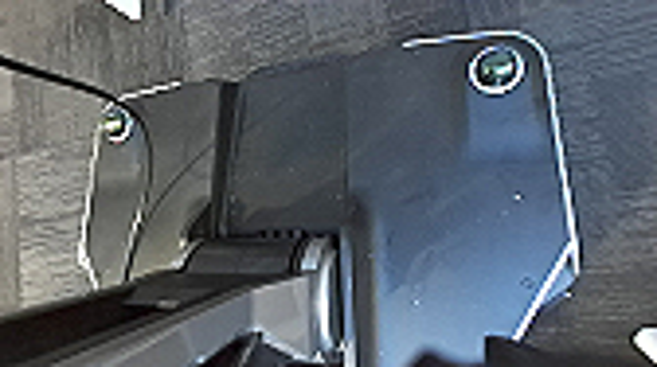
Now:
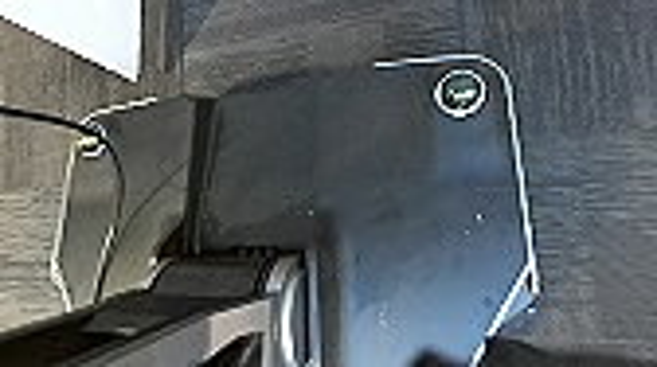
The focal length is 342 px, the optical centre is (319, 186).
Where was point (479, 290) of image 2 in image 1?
[517, 271]
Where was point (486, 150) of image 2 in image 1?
[524, 127]
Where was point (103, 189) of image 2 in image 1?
[129, 174]
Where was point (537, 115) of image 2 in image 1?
[567, 97]
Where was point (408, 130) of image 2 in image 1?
[441, 109]
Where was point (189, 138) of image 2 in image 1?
[215, 122]
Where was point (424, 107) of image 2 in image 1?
[458, 85]
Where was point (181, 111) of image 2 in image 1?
[206, 95]
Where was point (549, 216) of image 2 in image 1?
[579, 201]
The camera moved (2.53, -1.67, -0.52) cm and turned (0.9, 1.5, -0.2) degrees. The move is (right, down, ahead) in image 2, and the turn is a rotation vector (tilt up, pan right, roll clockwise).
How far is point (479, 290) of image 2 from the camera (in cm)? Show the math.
Match in image 1: (517, 271)
Lens distortion: small
Without the rotation = (517, 271) rotated by (-0.9, -1.5, 0.2) degrees = (506, 276)
Shift in x = 506 - 479 = 27 px
Pixels from centre = 506 - 319 = 187 px
Depth = (focal length × move right - pixels from centre × move ahead) / shift = (342 × 2.53 - 187 × (-0.52)) / 27 = (865.26 - (-97.24)) / 27 = 962.5 / 27 = 35.6 cm
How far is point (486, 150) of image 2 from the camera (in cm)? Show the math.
Match in image 1: (524, 127)
Lens distortion: small
Without the rotation = (524, 127) rotated by (-0.9, -1.5, 0.2) degrees = (512, 134)
Shift in x = 512 - 486 = 26 px
Pixels from centre = 512 - 319 = 193 px
Depth = (focal length × move right - pixels from centre × move ahead) / shift = (342 × 2.53 - 193 × (-0.52)) / 26 = (865.26 - (-100.36)) / 26 = 965.62 / 26 = 37.1 cm
